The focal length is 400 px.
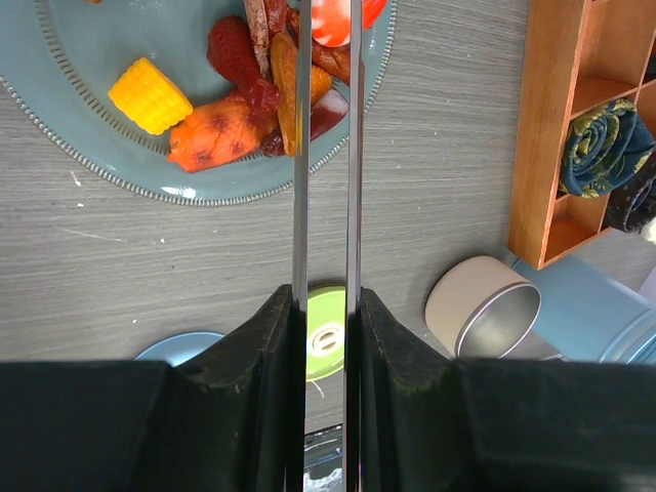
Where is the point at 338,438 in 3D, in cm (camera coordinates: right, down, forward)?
(1.3, 25.2, 52.9)

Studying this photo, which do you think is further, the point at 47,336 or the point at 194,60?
the point at 47,336

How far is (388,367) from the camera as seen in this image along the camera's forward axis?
7.3cm

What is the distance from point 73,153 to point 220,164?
78mm

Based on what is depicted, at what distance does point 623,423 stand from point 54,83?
24.9 cm

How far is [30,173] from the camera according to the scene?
228 mm

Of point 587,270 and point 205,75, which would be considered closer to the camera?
point 205,75

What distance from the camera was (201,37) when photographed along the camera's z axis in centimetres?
22.3

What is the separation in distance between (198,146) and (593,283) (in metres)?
0.44

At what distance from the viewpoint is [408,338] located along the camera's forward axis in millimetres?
94

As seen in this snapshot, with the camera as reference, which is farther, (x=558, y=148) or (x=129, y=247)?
(x=558, y=148)

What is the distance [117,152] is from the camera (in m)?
0.22

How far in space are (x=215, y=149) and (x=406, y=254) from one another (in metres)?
0.23

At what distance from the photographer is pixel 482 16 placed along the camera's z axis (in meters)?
0.30

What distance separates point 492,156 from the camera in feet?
1.26

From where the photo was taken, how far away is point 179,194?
250 mm

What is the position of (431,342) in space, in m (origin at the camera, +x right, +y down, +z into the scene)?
(0.130, 0.121, 0.509)

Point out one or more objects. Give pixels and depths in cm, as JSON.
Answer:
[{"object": "food", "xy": [220, 134], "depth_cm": 23.5}, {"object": "orange tray", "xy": [548, 123], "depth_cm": 34.4}, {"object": "steel tin", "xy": [491, 318], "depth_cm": 49.3}, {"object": "smooth teal plate", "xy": [62, 73], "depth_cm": 19.8}, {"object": "table", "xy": [153, 268], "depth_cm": 29.1}]
